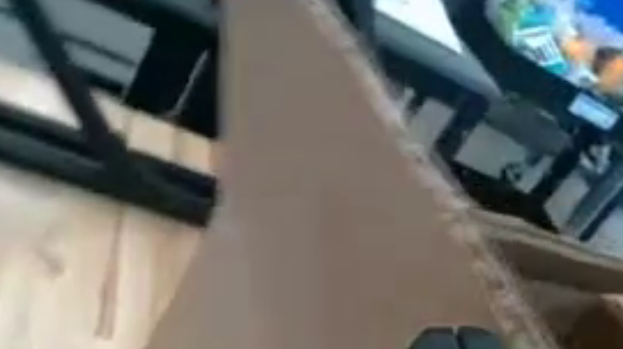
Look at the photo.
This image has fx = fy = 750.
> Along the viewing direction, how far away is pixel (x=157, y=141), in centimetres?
Approximately 92.4 cm.
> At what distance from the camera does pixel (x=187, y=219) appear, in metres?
It's about 0.817 m away.
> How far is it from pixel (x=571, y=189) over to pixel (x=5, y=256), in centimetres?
Around 261.6 cm.
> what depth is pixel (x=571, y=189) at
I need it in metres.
Roughly 2.909 m from the viewpoint.
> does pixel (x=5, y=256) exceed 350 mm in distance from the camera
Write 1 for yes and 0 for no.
1
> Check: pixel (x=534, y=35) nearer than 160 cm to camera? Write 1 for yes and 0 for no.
0
